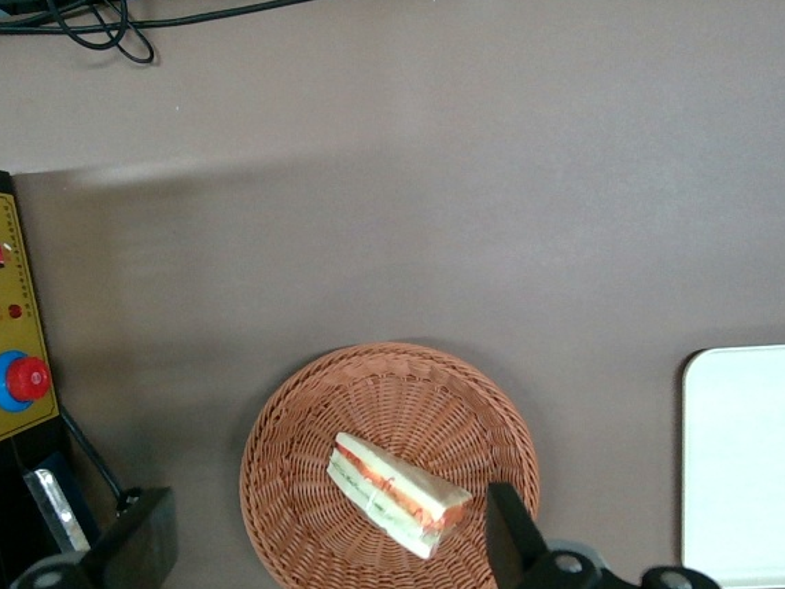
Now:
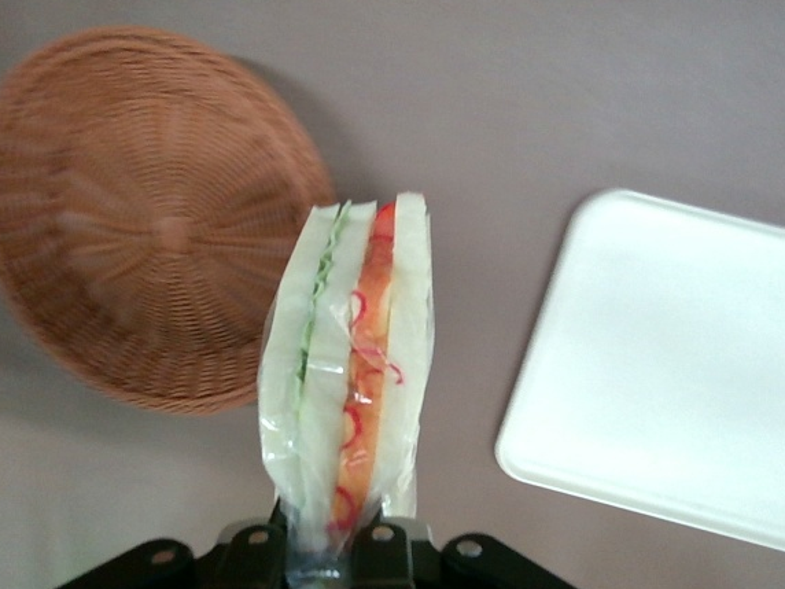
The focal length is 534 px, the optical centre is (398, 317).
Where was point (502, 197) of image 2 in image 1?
[628, 377]
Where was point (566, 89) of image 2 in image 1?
[650, 296]
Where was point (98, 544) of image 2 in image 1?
out of view
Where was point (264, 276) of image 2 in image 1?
[467, 488]
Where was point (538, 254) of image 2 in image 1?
[666, 409]
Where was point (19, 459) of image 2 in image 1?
out of view
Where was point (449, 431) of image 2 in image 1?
[640, 569]
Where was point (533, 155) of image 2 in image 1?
[641, 344]
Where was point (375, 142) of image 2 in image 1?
[527, 366]
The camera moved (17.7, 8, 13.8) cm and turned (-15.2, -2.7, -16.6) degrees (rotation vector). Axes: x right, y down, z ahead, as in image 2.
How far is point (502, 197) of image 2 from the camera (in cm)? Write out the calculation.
Same point in image 1: (628, 377)
Lens distortion: small
With the camera's turn undone = (628, 377) rotated by (15.2, 2.7, 16.6) degrees = (649, 304)
Parallax in x = 649 - 502 = 147 px
Pixels from centre = 649 - 398 = 251 px
Depth = (focal length * move right - pixels from centre * move ahead) / parallax = (534 * 17.7 - 251 * 13.8) / 147 = (9451.8 - 3463.8) / 147 = 5988 / 147 = 40.7 cm
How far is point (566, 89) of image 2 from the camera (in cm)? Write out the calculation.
Same point in image 1: (650, 296)
Lens distortion: small
With the camera's turn undone = (650, 296) rotated by (15.2, 2.7, 16.6) degrees = (705, 232)
Parallax in y = 232 - 89 = 143 px
Pixels from centre = 232 - 317 = -85 px
Depth = (focal length * move down - pixels from centre * move ahead) / parallax = (534 * 8 - (-85) * 13.8) / 143 = (4272 - (-1173)) / 143 = 5445 / 143 = 38.1 cm
